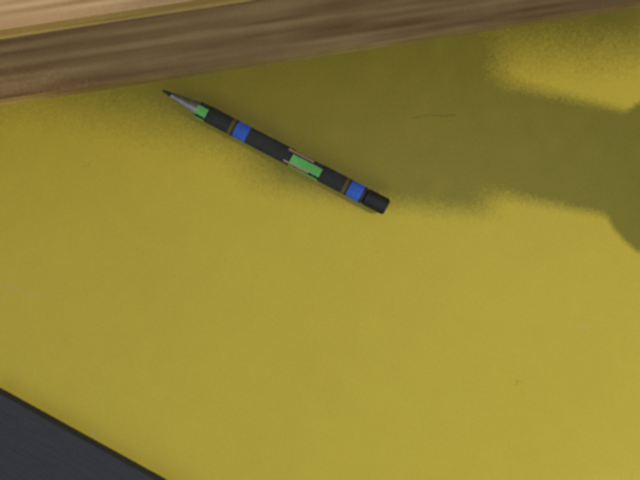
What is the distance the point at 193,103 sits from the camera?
0.868 meters

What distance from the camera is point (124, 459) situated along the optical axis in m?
0.852

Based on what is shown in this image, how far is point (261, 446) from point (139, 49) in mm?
206

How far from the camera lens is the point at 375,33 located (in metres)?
0.860

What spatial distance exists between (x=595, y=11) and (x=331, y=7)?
0.133 m

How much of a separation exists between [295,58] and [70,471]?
0.764ft

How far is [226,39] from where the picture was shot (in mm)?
860

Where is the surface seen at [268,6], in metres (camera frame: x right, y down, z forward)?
(-0.026, -0.116, 0.861)

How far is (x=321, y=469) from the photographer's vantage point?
2.830 ft

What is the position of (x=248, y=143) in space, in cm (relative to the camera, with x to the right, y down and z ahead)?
(-3.6, -4.8, 86.8)

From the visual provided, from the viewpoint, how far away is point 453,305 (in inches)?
34.20

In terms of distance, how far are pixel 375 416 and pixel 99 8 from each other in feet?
0.888

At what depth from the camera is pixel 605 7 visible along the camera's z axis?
2.833 ft

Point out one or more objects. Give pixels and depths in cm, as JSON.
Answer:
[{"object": "pen", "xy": [283, 153], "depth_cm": 86.5}]

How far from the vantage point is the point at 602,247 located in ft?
2.858
